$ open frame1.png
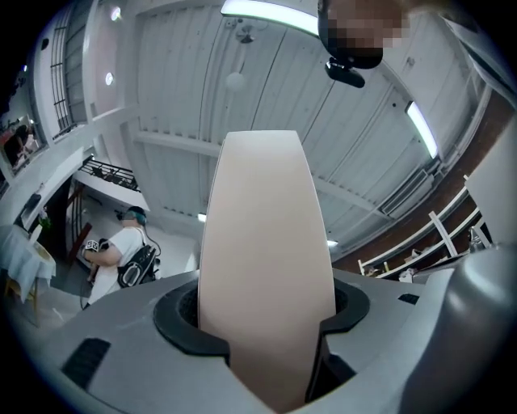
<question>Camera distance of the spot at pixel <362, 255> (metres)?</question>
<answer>2.93</answer>
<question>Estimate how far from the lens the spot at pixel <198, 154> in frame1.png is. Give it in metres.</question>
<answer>1.73</answer>
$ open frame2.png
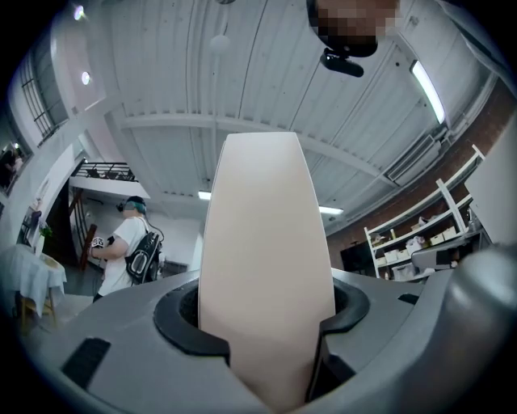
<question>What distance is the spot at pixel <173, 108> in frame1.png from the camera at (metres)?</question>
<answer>1.19</answer>
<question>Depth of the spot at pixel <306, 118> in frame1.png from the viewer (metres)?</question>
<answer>1.31</answer>
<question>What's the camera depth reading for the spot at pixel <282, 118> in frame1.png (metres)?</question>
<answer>1.34</answer>
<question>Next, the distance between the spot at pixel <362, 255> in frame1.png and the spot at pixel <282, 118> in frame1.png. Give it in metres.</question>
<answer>4.11</answer>
